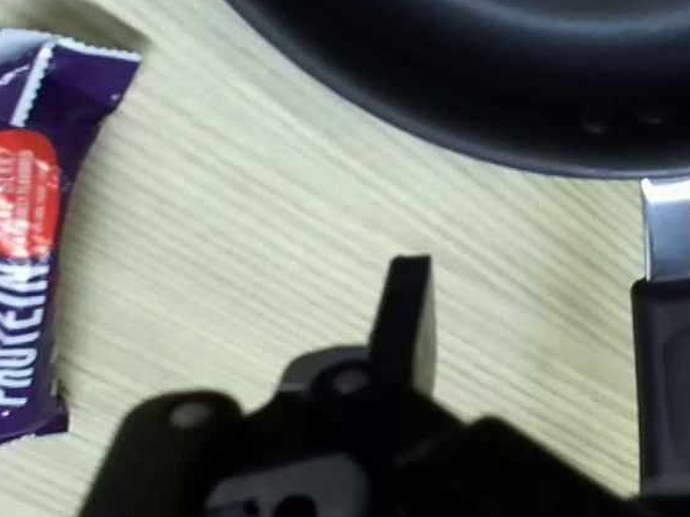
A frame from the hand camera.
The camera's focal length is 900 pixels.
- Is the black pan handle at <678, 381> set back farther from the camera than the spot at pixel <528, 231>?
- no
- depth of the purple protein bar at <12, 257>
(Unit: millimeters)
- 276 millimeters
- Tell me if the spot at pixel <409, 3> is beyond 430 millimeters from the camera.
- no
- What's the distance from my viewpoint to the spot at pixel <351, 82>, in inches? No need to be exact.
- 9 inches
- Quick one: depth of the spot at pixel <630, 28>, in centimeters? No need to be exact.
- 27 centimeters
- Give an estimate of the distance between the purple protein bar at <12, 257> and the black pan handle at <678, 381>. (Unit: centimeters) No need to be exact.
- 19 centimeters
